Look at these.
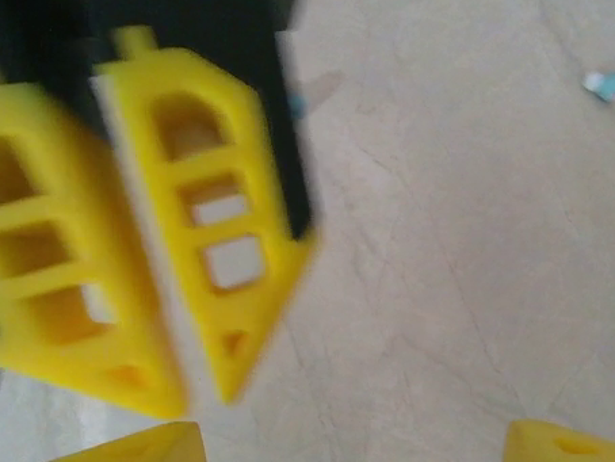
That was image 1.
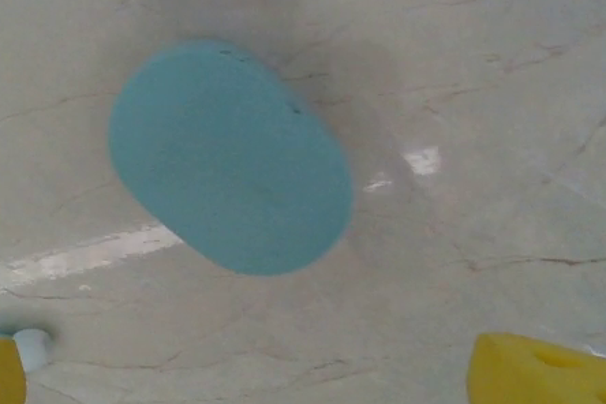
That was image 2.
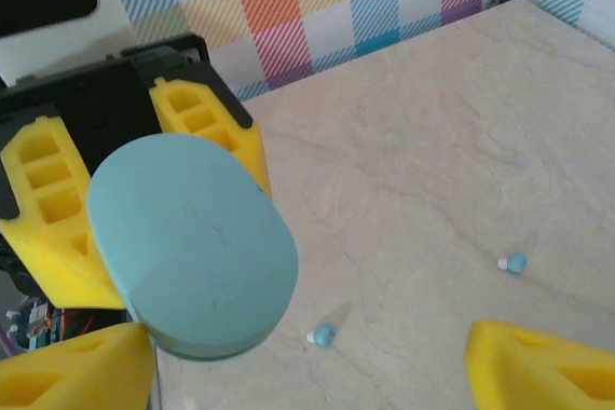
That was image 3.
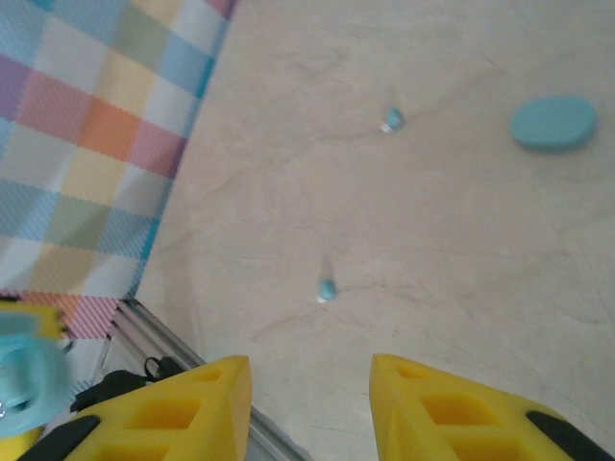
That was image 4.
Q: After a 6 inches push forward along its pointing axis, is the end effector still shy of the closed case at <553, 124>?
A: yes
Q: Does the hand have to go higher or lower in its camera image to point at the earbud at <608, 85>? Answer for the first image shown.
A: Up, in the camera frame.
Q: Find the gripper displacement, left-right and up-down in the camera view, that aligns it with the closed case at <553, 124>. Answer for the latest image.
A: Shift it 8 inches to the right and 1 inch up.
